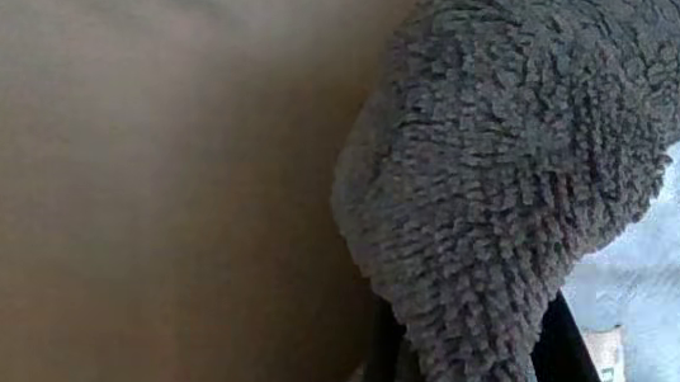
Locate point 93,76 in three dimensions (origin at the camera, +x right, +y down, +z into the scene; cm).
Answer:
(-4.4, -2.0, 15.6)

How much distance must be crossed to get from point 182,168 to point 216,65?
2.1cm

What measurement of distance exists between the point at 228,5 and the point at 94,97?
3.2 centimetres

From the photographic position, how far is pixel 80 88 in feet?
0.508

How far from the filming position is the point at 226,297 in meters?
0.167

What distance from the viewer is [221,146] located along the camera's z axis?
6.58 inches

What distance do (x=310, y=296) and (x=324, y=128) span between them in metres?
0.036

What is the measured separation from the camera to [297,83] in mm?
175

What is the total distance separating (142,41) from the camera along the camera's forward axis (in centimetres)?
16.0

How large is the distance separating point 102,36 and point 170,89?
15 mm

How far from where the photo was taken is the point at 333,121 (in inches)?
7.03

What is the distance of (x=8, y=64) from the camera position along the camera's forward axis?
149 millimetres

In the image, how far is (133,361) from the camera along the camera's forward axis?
158mm

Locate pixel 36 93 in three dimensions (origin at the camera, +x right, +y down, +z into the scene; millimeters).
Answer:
(-53, -17, 151)

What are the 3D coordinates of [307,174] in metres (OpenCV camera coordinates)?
(-0.007, -0.003, 0.176)

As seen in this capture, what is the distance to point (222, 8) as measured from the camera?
16.8 centimetres
